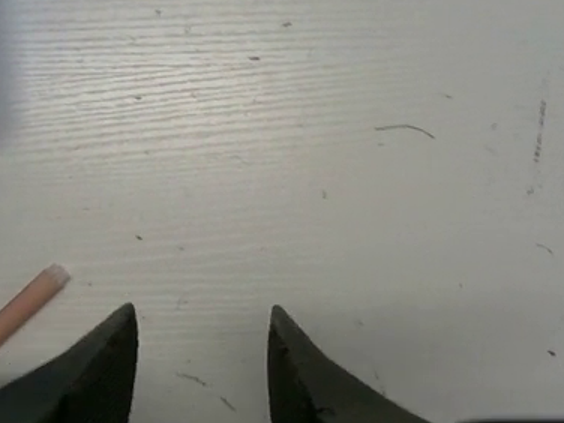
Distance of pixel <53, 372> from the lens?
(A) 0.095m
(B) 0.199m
A
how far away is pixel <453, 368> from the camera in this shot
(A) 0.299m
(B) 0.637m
A
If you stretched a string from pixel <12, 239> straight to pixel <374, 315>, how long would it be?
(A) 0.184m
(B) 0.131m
A
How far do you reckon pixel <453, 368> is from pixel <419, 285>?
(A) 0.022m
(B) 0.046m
B
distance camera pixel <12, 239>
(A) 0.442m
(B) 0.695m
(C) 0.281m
C
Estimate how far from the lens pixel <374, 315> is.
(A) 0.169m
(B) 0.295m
B
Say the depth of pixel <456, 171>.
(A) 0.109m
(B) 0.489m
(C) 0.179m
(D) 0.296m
D
